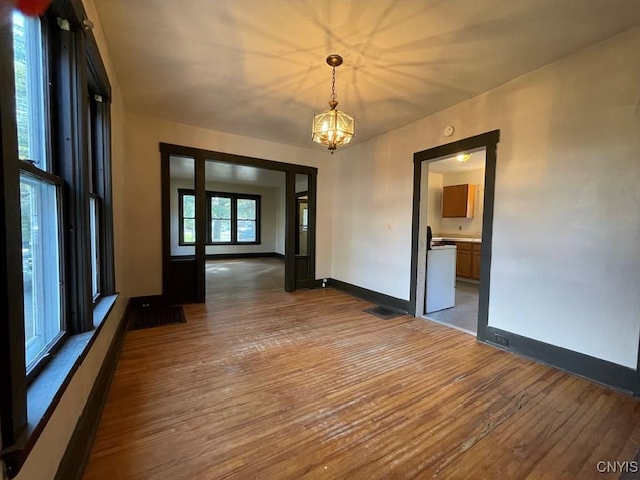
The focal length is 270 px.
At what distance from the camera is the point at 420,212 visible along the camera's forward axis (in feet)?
12.1

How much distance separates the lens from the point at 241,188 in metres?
9.60

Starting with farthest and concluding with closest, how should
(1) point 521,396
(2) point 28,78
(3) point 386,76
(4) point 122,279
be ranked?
(4) point 122,279
(3) point 386,76
(1) point 521,396
(2) point 28,78

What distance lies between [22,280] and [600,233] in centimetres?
346

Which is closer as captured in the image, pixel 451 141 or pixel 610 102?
pixel 610 102

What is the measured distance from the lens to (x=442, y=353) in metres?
2.64

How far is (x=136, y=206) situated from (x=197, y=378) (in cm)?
276

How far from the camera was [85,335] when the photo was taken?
153 centimetres

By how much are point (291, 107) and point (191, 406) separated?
3.19 m

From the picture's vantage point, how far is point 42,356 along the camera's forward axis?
3.93 ft

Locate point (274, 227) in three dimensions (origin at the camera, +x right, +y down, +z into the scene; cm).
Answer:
(-177, -47, 1037)

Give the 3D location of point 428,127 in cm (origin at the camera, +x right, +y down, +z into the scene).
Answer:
(143, -149, 355)

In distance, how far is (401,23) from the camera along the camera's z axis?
6.33 ft

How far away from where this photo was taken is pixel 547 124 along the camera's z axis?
8.04 feet

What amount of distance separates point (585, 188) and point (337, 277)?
376 cm

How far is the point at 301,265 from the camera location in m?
5.19

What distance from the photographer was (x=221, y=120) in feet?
12.4

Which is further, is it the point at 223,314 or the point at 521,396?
the point at 223,314

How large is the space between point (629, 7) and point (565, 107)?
2.24 feet

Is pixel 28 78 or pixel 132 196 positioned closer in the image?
pixel 28 78

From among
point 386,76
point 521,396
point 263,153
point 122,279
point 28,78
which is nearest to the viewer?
point 28,78

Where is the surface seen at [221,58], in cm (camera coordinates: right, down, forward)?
(-87, -161, 238)

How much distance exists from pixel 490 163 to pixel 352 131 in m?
1.56
